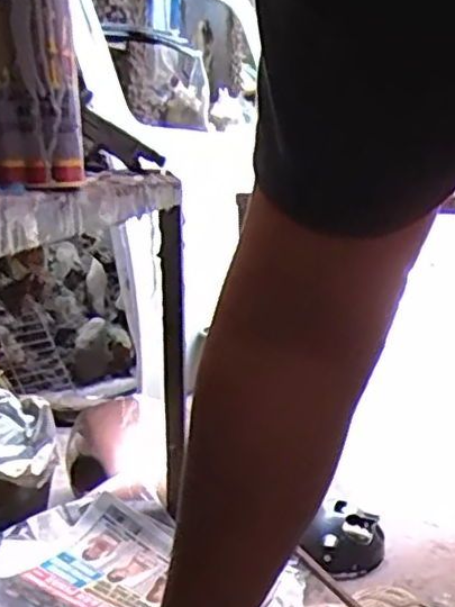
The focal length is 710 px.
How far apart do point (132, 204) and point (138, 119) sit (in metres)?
2.327

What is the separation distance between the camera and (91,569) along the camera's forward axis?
849 millimetres

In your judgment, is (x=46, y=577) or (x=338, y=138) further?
(x=46, y=577)

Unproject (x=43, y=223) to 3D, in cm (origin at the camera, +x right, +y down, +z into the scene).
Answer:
(-9.9, -4.2, 40.2)

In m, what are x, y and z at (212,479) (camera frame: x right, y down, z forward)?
(-0.008, 0.099, 0.391)

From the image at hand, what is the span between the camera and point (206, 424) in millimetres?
383

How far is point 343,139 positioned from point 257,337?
0.110 m

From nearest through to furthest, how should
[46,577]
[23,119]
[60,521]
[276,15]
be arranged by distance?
1. [276,15]
2. [23,119]
3. [46,577]
4. [60,521]

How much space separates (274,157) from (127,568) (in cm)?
68.6

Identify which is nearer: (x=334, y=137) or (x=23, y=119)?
(x=334, y=137)

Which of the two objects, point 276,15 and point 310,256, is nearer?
point 276,15

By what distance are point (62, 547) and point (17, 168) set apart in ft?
1.966

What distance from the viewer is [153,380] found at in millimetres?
2216

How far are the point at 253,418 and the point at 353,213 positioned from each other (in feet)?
0.418

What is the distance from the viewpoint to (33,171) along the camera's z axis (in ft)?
1.410

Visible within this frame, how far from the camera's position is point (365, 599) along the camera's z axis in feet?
3.349

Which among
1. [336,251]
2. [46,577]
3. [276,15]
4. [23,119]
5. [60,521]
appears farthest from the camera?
[60,521]

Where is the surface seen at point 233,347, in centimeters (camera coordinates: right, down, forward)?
(0.3, 2.4, 37.1)

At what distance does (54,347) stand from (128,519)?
174.7 centimetres

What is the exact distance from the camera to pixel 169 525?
91.7 cm

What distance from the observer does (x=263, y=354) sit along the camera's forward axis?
371 millimetres

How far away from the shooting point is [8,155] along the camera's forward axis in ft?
1.414

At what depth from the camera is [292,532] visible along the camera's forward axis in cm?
40.4
